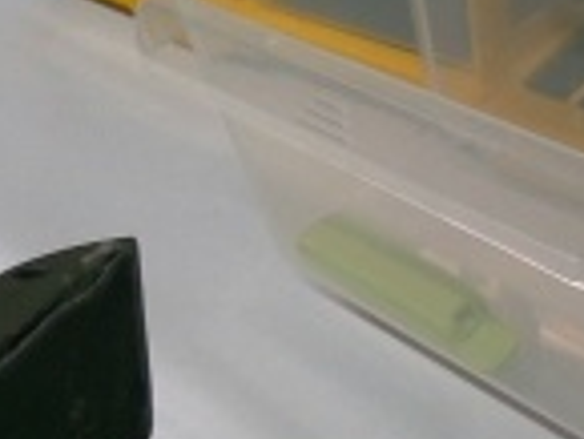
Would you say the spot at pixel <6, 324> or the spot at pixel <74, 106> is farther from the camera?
the spot at pixel <74, 106>

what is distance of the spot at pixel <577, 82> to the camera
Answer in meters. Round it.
0.21 m

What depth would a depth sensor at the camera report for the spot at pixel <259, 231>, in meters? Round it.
0.28 m

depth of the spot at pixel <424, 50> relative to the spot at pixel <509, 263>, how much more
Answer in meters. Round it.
0.09 m

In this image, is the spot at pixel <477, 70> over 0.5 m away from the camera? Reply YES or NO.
NO

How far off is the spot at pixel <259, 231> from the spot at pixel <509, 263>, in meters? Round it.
0.13 m

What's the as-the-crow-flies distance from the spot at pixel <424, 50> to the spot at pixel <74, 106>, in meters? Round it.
0.17 m

